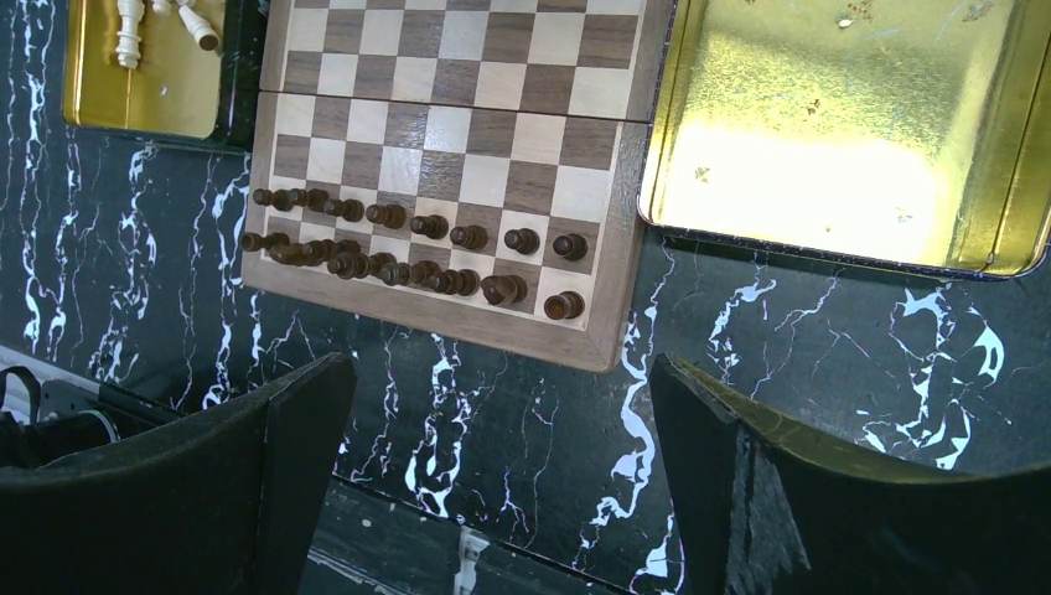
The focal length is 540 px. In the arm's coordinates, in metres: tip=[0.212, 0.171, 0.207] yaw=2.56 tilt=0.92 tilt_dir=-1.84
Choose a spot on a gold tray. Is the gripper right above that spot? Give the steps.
Gold tray: pixel (852, 143)
Going straight down, the gripper lands at: (622, 329)
Error right in the picture ≈ 0.119 m
Error up in the picture ≈ 0.097 m
Picture right, in the arm's axes = (cos(yaw), sin(yaw)) = (cos(2.56), sin(2.56)) = (-0.836, 0.549)
Picture up, in the arm's axes = (-sin(yaw), cos(yaw)) = (-0.549, -0.836)
Move = error right * picture right + error up * picture up = 0.119 * (-0.836, 0.549) + 0.097 * (-0.549, -0.836) = (-0.153, -0.016) m
Target = tip + move = (0.212, 0.171) + (-0.153, -0.016) = (0.059, 0.155) m
Distance to move = sqrt((-0.153)^2 + (-0.016)^2) = 0.154 m
Lined up (within 0.02 m)? 0.154 >= 0.02, so no
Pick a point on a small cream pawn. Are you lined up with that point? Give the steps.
Small cream pawn: pixel (206, 37)
Going straight down, the gripper lands at: (622, 329)
Error right in the picture ≈ -0.324 m
Error up in the picture ≈ 0.225 m
Picture right, in the arm's axes = (cos(yaw), sin(yaw)) = (cos(2.56), sin(2.56)) = (-0.836, 0.549)
Picture up, in the arm's axes = (-sin(yaw), cos(yaw)) = (-0.549, -0.836)
Move = error right * picture right + error up * picture up = -0.324 * (-0.836, 0.549) + 0.225 * (-0.549, -0.836) = (0.147, -0.366) m
Target = tip + move = (0.212, 0.171) + (0.147, -0.366) = (0.359, -0.195) m
Distance to move = sqrt(0.147^2 + (-0.366)^2) = 0.394 m
Lined up (within 0.02 m)? 0.394 >= 0.02, so no
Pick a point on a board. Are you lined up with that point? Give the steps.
Board: pixel (516, 160)
Going straight down, the gripper lands at: (622, 329)
Error right in the picture ≈ -0.061 m
Error up in the picture ≈ 0.101 m
Picture right, in the arm's axes = (cos(yaw), sin(yaw)) = (cos(2.56), sin(2.56)) = (-0.836, 0.549)
Picture up, in the arm's axes = (-sin(yaw), cos(yaw)) = (-0.549, -0.836)
Move = error right * picture right + error up * picture up = -0.061 * (-0.836, 0.549) + 0.101 * (-0.549, -0.836) = (-0.004, -0.118) m
Target = tip + move = (0.212, 0.171) + (-0.004, -0.118) = (0.208, 0.053) m
Distance to move = sqrt((-0.004)^2 + (-0.118)^2) = 0.118 m
Lined up (within 0.02 m)? 0.118 >= 0.02, so no
